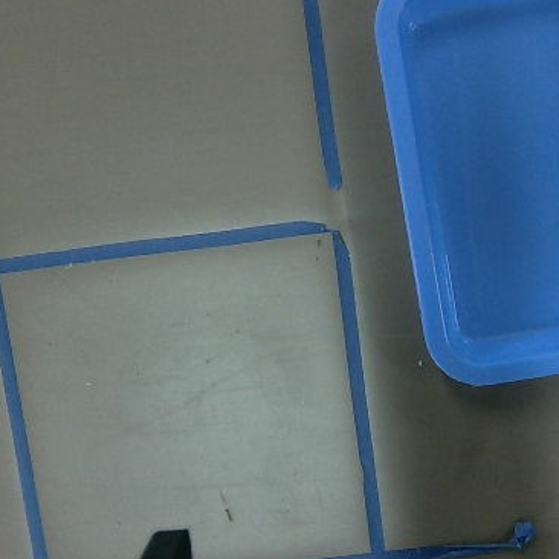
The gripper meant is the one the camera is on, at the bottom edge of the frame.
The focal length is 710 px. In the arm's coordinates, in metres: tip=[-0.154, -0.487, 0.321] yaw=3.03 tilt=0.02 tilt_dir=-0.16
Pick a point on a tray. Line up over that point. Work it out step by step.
Tray: at (552, 297)
Going straight down, the gripper lands at: (382, 316)
Gap right in the picture ≈ 0.115 m
Gap up in the picture ≈ 0.012 m
Picture right, in the arm's axes = (cos(yaw), sin(yaw)) = (cos(3.03), sin(3.03)) = (-0.994, 0.111)
Picture up, in the arm's axes = (-sin(yaw), cos(yaw)) = (-0.111, -0.994)
Move = gap right · picture right + gap up · picture up = 0.115 · (-0.994, 0.111) + 0.012 · (-0.111, -0.994) = (-0.116, 0.001) m
Goal = tip + move = (-0.154, -0.487) + (-0.116, 0.001) = (-0.270, -0.486) m
Length of the move = √((-0.116)² + 0.001²) = 0.116 m
Already lined up (within 0.02 m)? 0.116 ≥ 0.02, so no
